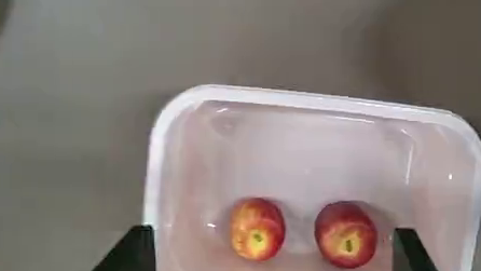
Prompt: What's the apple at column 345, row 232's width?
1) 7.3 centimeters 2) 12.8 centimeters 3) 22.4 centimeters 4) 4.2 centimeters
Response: 1

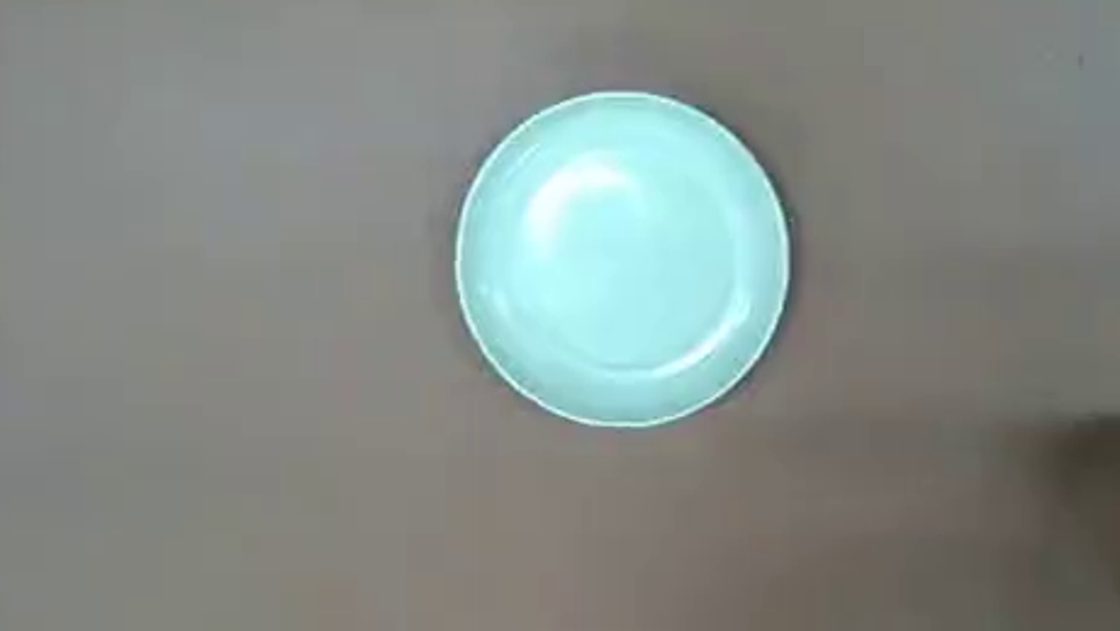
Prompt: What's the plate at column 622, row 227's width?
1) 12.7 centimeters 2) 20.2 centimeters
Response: 2

